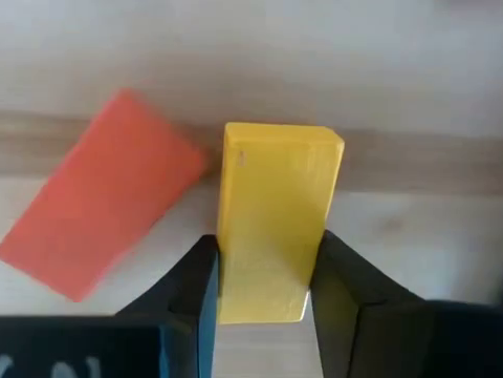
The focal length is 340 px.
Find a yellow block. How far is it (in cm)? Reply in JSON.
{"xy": [282, 158], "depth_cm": 8.5}
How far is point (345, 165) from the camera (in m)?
0.11
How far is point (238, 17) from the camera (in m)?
0.09
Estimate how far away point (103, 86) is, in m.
0.10
